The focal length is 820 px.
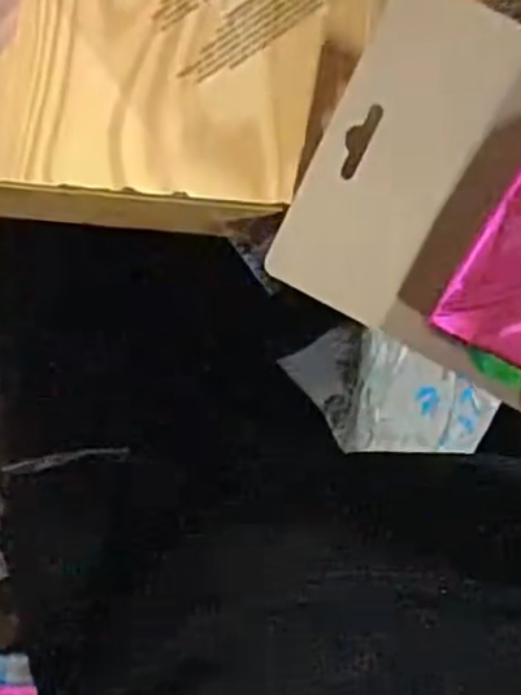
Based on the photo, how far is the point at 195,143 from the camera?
0.324 m

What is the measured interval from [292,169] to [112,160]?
0.223ft

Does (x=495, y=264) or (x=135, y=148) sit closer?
(x=495, y=264)

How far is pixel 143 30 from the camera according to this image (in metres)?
0.335

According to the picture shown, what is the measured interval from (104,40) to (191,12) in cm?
3.5

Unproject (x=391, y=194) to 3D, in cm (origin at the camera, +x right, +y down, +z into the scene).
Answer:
(4.9, -5.5, 30.7)

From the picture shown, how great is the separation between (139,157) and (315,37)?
0.263ft

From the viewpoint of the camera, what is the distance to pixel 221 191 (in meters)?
0.320

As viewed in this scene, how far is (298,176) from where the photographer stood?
0.317 metres

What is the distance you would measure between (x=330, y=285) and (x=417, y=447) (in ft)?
2.422

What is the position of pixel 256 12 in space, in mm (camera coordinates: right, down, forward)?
(0, -125, 331)

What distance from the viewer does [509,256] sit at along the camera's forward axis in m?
0.283

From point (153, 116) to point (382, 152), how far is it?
0.289ft

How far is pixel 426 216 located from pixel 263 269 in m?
0.065

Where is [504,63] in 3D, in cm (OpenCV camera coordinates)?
(8.6, -9.8, 29.5)

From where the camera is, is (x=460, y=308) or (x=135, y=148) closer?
(x=460, y=308)

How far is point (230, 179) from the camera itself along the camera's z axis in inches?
12.61

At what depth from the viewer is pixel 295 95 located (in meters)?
0.323

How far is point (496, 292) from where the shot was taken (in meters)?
0.286

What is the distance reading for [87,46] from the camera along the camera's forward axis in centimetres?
33.6
